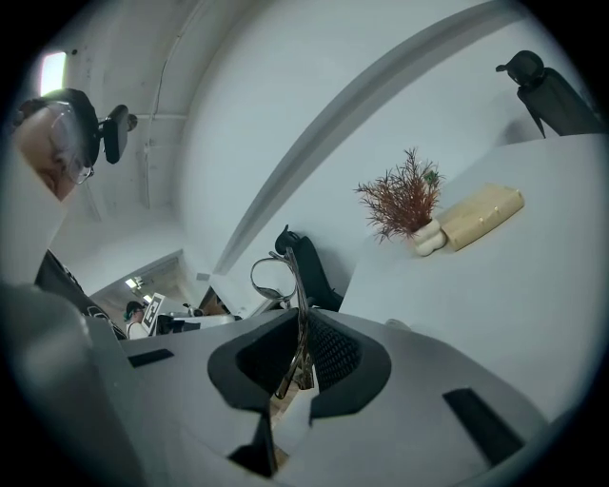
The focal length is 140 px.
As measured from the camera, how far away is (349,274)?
1067 millimetres

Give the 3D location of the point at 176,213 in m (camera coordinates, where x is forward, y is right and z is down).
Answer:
(2.094, -2.346, -0.533)

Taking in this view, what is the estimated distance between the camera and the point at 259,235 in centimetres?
140.3

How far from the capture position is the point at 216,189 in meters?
1.268

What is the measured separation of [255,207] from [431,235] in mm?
1212

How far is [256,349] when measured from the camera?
64 millimetres

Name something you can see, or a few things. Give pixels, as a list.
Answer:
- glasses (278, 272)

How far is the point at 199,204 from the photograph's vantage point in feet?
5.053

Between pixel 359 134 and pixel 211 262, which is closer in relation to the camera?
pixel 359 134

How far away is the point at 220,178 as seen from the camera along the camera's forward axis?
3.890 feet

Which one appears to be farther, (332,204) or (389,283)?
(332,204)

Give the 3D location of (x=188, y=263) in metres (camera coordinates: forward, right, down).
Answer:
(2.048, -1.970, 0.361)

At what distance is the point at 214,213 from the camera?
1421mm

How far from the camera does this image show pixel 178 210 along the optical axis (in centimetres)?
200.0

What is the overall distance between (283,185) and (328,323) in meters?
1.120

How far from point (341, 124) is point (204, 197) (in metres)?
1.570

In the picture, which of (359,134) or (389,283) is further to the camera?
(359,134)

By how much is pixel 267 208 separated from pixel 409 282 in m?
1.163
